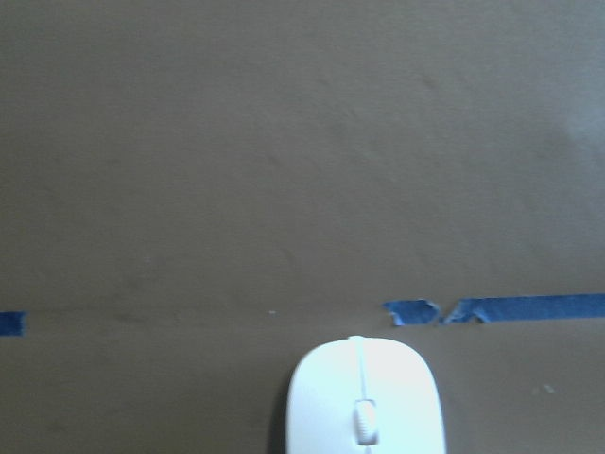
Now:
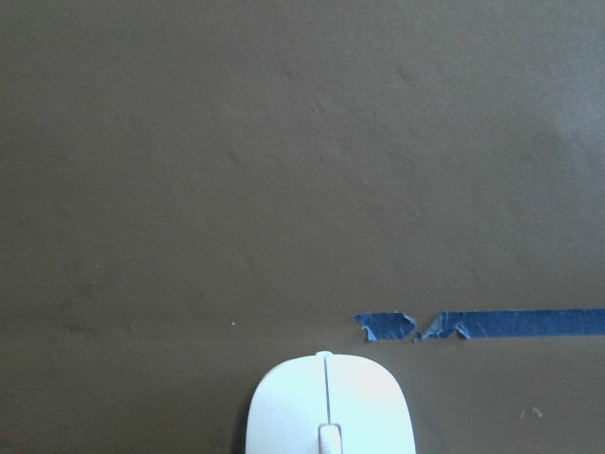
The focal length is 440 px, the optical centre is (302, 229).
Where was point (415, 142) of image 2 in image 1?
[439, 144]
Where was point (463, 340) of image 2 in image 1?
[482, 323]
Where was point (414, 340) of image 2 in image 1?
[437, 325]
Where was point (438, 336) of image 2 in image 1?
[459, 320]
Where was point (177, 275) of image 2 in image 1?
[221, 268]
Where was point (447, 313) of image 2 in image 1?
[467, 299]
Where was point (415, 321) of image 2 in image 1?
[438, 307]
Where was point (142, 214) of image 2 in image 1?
[189, 212]
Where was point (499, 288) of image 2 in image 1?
[515, 277]
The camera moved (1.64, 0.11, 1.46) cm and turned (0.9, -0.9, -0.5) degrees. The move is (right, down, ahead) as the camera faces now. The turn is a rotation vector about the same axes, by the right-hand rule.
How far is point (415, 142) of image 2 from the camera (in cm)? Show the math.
Same point in image 1: (439, 144)
Lens distortion: small
Without the rotation = (439, 144) rotated by (-0.9, 0.9, 0.5) degrees = (447, 152)
Shift in x = 447 - 415 = 32 px
Pixels from centre = 447 - 302 = 145 px
Depth = (focal length * move right - pixels from centre * move ahead) / shift = (440 * 1.64 - 145 * 1.46) / 32 = (721.6 - 211.7) / 32 = 509.9 / 32 = 15.9 cm
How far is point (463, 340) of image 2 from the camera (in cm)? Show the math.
Same point in image 1: (482, 323)
Lens distortion: small
Without the rotation = (482, 323) rotated by (-0.9, 0.9, 0.5) degrees = (490, 333)
Shift in x = 490 - 463 = 27 px
Pixels from centre = 490 - 302 = 188 px
Depth = (focal length * move right - pixels from centre * move ahead) / shift = (440 * 1.64 - 188 * 1.46) / 27 = (721.6 - 274.48) / 27 = 447.12 / 27 = 16.6 cm
